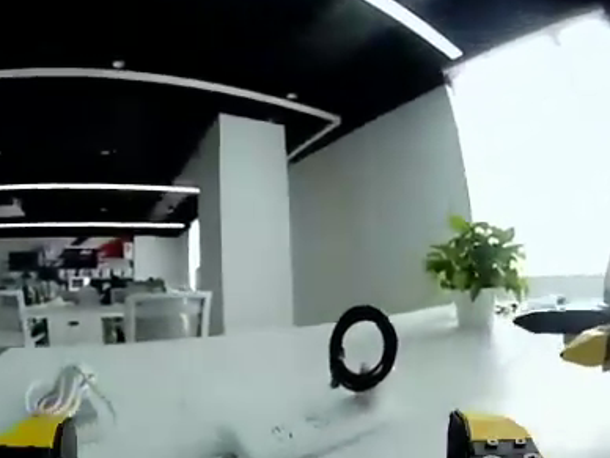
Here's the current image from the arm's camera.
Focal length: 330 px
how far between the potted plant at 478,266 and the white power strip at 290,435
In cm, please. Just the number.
83
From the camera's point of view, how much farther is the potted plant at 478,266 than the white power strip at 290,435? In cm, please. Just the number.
63
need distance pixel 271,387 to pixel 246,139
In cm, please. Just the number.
286
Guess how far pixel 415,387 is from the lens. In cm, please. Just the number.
47
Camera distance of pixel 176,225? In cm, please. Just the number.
504
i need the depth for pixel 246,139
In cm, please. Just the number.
308
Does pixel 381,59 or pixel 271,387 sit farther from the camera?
pixel 381,59
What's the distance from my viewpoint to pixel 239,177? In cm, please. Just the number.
297
